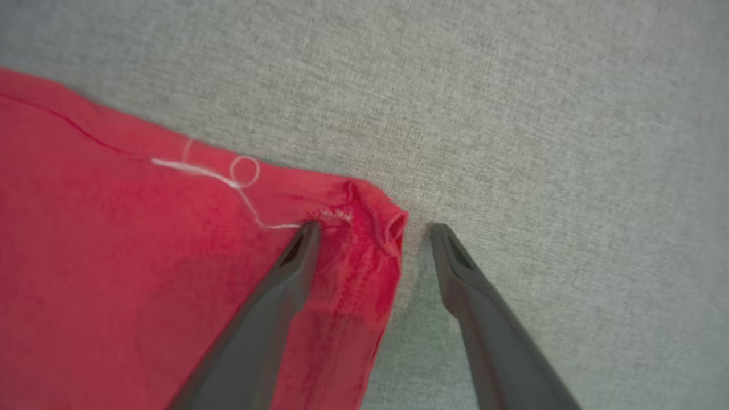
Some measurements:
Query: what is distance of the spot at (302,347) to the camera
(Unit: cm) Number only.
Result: 9.5
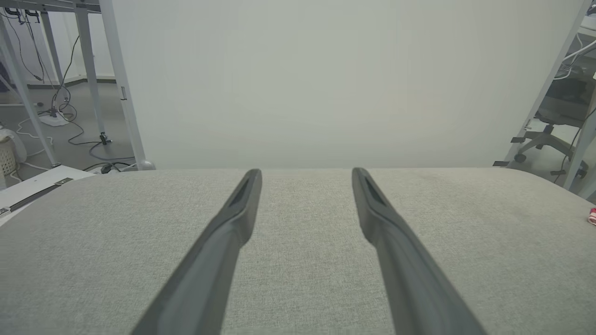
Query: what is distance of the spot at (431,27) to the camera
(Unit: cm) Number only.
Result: 51.5
